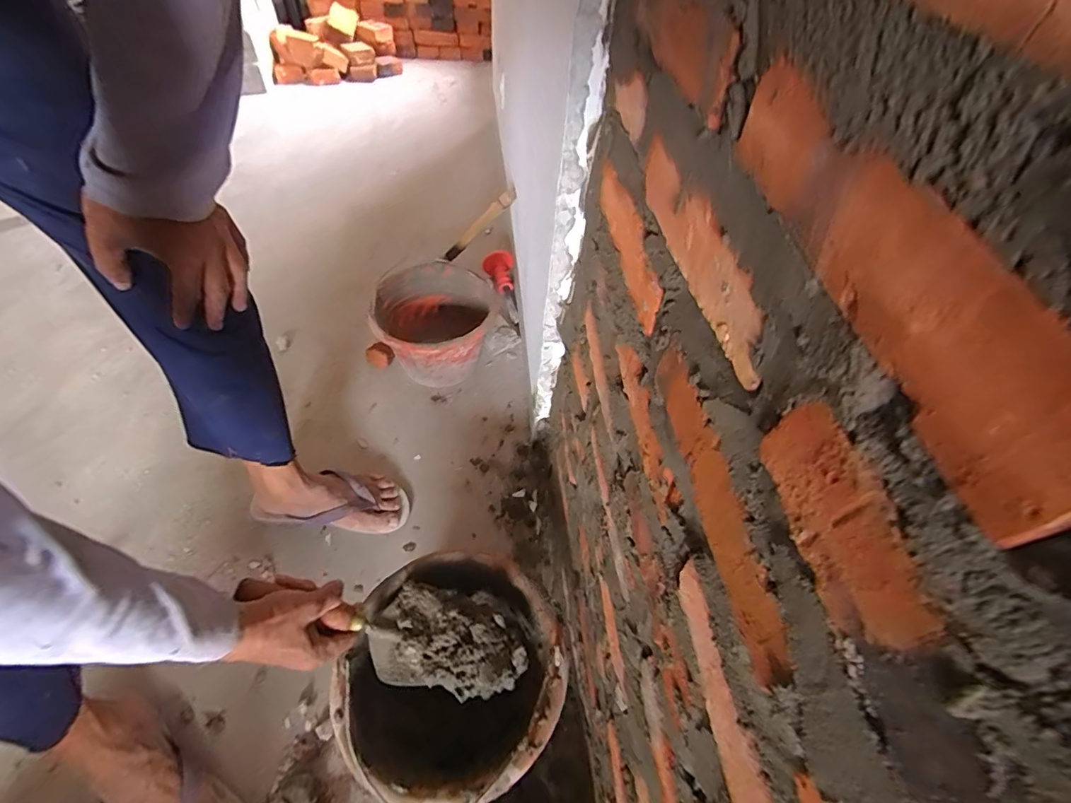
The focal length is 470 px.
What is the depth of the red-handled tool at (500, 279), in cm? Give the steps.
Opposite edges: (507, 251), (511, 307)
Real size parallel to the image plane ≈ 14.0 cm
Size in pixels = √((511 - 507)² + (307 - 251)²) = 56 px
Distance = focal length × real size / size in pixels = 470 × 14.0 / 56 = 117.5 cm
